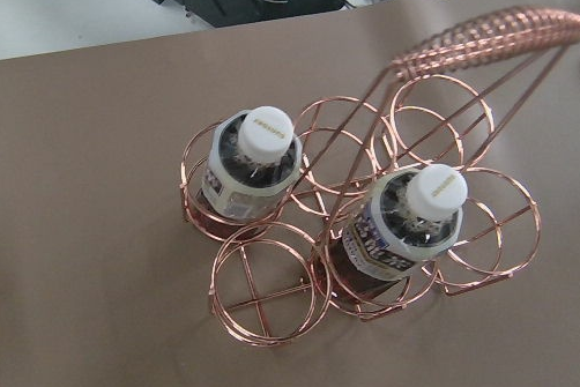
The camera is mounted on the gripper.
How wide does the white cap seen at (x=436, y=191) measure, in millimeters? 35
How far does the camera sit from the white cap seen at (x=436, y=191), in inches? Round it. 12
